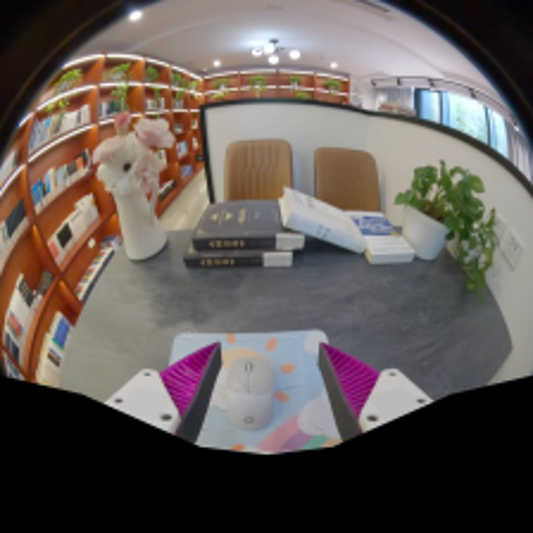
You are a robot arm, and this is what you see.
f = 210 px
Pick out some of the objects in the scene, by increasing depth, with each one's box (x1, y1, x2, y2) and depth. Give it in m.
white computer mouse: [226, 357, 274, 431], 0.239 m
pink flower: [114, 112, 131, 136], 0.247 m
pink flower: [133, 119, 176, 148], 0.277 m
white vase: [402, 205, 447, 259], 0.410 m
white book: [278, 188, 366, 252], 0.413 m
black hardcover book: [183, 243, 293, 269], 0.430 m
black hardcover book: [193, 200, 305, 250], 0.450 m
white vase: [114, 193, 167, 259], 0.450 m
white book: [345, 212, 414, 264], 0.455 m
brown leather chair: [314, 148, 381, 212], 0.982 m
brown leather chair: [224, 138, 293, 200], 1.167 m

